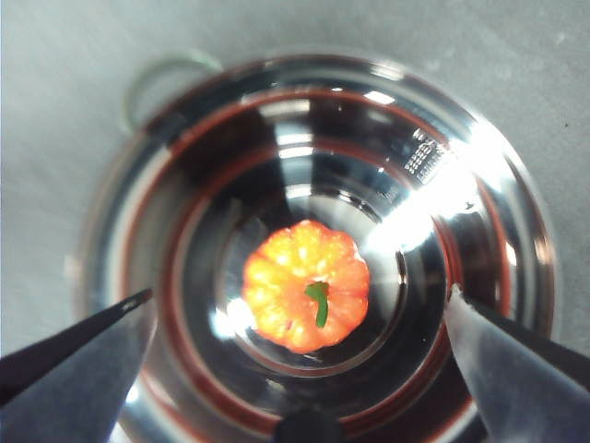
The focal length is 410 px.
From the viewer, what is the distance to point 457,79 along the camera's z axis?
1.216ft

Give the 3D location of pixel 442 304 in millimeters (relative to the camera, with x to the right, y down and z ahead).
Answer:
(90, 54, 269)

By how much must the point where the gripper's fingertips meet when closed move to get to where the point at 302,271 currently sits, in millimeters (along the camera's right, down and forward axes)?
(0, 3, 94)

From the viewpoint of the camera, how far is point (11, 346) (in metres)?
0.323

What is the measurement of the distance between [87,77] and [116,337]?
13.68 inches

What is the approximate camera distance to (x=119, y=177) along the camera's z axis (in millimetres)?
210

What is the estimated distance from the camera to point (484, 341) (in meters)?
0.109

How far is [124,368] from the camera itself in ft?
0.358

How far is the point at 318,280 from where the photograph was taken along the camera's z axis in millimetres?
227

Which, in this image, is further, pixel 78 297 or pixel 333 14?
pixel 333 14

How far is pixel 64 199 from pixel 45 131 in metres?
0.067

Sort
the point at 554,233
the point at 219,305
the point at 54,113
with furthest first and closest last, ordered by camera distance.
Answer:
the point at 54,113, the point at 554,233, the point at 219,305

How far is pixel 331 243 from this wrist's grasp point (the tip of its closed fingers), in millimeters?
104

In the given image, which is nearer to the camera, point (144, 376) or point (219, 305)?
point (144, 376)

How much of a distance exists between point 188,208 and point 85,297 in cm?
7.5

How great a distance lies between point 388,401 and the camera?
0.248 m

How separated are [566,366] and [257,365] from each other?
22.1 centimetres

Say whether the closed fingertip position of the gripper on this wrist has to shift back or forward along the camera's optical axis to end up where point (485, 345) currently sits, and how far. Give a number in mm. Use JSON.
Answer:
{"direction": "back", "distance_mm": 25}

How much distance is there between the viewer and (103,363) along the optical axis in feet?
0.326

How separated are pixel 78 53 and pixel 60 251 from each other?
183 mm

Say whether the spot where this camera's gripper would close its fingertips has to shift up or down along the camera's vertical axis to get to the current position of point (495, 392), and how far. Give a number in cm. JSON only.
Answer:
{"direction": "down", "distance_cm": 1.8}

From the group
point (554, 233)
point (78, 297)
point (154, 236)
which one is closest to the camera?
point (78, 297)

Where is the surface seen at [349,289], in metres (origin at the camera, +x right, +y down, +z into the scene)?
(0.026, 0.038, 0.229)

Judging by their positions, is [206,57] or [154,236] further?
[206,57]

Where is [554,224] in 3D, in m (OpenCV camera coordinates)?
(0.206, 0.004, 0.342)

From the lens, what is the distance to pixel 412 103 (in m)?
0.230

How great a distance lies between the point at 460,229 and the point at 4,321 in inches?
13.69
